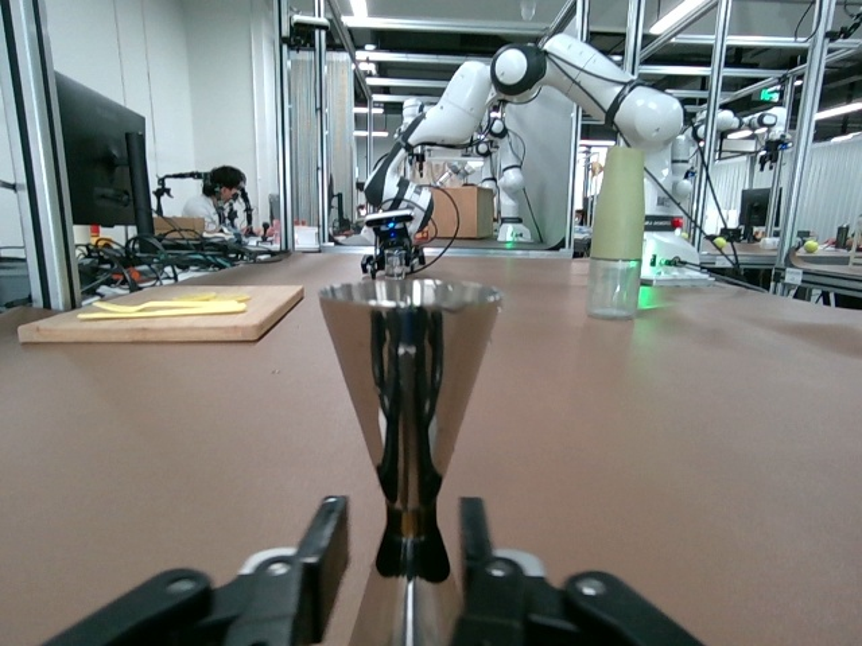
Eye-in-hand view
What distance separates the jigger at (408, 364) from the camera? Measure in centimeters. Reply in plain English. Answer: Somewhere near 12.2 centimeters.
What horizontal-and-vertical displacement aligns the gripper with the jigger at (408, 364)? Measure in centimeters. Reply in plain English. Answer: Move 0.4 centimeters to the right and 5.7 centimeters up to align with the jigger at (408, 364).
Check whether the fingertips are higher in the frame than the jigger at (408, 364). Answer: No.
